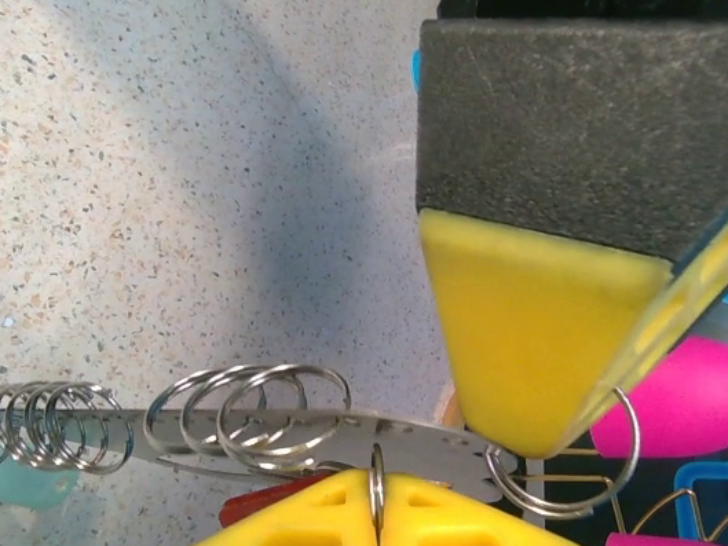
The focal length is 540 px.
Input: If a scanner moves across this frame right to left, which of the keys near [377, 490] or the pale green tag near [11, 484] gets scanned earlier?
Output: the keys
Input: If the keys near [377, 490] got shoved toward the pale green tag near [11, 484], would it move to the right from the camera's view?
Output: no
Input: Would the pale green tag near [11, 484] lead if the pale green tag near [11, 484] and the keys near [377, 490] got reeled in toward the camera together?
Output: no
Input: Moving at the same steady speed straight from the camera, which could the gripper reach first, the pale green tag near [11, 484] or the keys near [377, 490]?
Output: the keys
